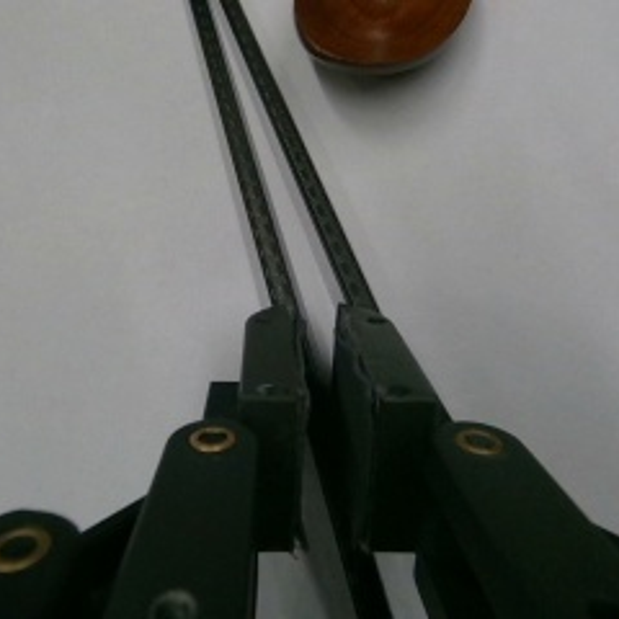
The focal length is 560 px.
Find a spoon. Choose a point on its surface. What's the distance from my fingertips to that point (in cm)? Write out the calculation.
Where the fingertips would meet: pixel (301, 342), depth ~ 11.2 cm
Spoon: pixel (362, 34), depth ~ 13.4 cm
Forward = object depth - fingertip depth = 13.4 - 11.2 = 2.2 cm
Right of the fingertips ~ 1.6 cm
Down from the fingertips ~ -7.3 cm
Straight-line distance = sqrt(forward**2 + right**2 + down**2) = sqrt(2.2**2 + 1.6**2 + (-7.3)**2) = 7.8 cm
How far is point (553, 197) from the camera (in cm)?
12.5
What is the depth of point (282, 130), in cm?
11.7
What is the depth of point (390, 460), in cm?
7.0
